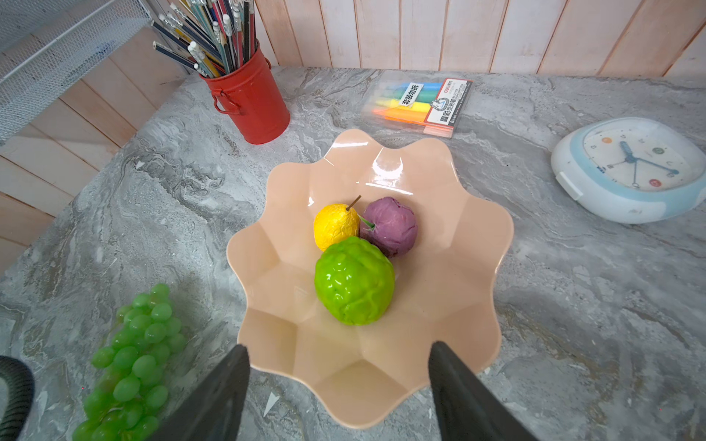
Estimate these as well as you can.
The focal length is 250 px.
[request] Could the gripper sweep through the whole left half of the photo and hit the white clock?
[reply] no
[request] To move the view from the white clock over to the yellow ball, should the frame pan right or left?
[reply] left
